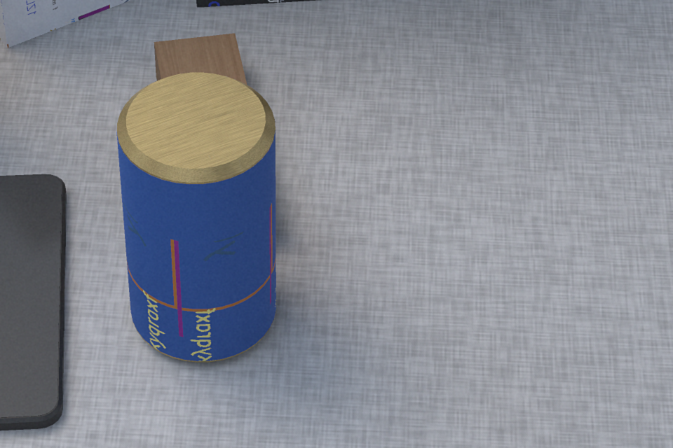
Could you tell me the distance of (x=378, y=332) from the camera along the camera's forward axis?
97.3cm

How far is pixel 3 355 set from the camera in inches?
37.38

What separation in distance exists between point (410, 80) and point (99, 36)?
163mm

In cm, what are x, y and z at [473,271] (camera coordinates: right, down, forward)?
(6.4, 2.2, 100.0)

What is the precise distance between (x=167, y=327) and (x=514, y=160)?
0.689 feet

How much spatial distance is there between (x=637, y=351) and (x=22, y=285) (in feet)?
0.92

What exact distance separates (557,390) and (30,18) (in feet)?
1.13

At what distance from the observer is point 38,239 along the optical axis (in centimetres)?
99.8

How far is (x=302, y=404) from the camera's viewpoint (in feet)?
3.10

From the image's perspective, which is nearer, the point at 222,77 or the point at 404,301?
the point at 222,77

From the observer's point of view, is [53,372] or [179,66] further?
[179,66]

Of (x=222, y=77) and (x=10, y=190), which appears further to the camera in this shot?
(x=10, y=190)

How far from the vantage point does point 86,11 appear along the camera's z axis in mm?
1115

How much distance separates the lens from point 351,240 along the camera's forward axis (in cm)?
101.2

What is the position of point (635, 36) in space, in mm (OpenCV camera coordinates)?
(156, -98, 1117)

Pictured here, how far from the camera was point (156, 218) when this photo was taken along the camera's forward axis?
89.2cm

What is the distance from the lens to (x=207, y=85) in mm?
906
